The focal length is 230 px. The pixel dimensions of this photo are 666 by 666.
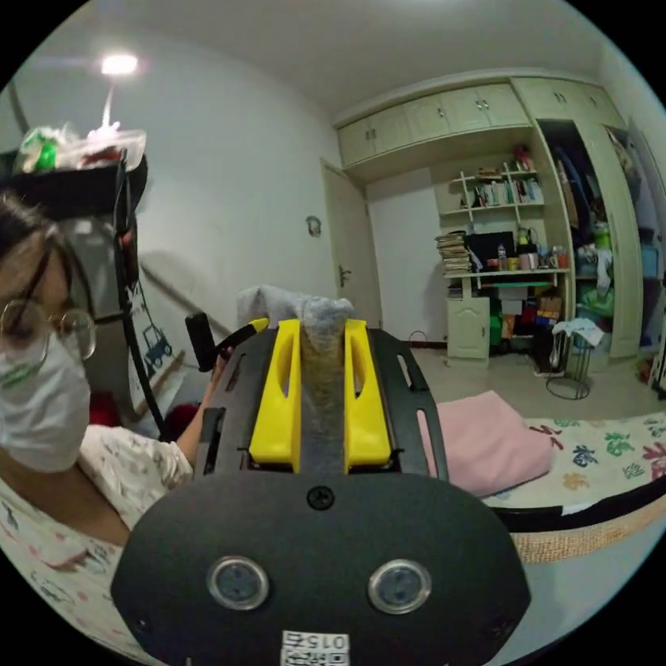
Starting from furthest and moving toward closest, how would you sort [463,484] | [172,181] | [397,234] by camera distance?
[397,234], [172,181], [463,484]

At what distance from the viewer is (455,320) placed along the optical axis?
2.60 metres

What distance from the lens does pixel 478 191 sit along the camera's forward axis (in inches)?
97.68

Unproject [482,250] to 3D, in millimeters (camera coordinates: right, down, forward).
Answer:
(1928, -1025, 2427)

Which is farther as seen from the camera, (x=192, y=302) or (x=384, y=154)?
(x=384, y=154)

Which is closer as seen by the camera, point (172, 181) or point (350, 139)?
point (172, 181)

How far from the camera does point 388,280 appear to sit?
359.3 centimetres

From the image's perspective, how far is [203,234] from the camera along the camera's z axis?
143.9cm

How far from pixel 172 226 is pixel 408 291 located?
10.556ft

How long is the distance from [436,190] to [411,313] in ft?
6.53

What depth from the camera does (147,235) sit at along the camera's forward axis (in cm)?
108.9

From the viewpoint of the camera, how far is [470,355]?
8.437ft

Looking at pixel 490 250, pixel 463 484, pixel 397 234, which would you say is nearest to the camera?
pixel 463 484

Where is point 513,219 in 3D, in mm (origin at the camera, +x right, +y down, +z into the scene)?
(2568, -1539, 2366)

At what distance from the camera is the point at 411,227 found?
10.533 ft

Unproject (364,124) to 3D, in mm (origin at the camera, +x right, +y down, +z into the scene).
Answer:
(524, -3116, 2510)

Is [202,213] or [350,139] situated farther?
[350,139]

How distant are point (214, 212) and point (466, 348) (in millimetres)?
3053

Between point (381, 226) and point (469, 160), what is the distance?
1816 millimetres

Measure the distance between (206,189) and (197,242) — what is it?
1.506 ft

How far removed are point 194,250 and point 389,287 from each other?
295.0 centimetres

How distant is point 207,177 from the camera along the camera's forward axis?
137.5 cm

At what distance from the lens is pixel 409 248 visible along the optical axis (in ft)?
10.86
